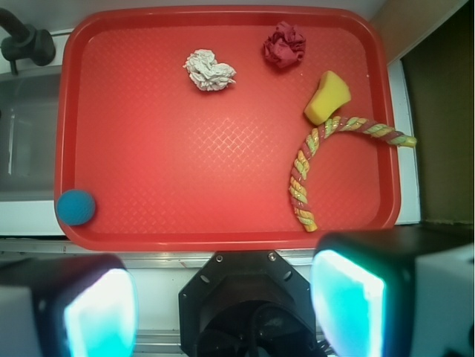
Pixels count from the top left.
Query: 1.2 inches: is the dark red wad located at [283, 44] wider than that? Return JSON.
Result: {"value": true}
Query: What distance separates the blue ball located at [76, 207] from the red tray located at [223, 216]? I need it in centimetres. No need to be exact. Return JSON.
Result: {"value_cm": 16}
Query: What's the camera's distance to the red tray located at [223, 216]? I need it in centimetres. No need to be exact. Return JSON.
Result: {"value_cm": 29}
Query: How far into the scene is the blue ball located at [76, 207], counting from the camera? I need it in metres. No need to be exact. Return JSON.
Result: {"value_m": 0.26}
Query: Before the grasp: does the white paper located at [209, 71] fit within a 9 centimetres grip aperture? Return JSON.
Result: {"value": true}
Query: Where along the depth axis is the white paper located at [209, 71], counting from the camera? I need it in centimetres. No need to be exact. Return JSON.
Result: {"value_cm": 29}
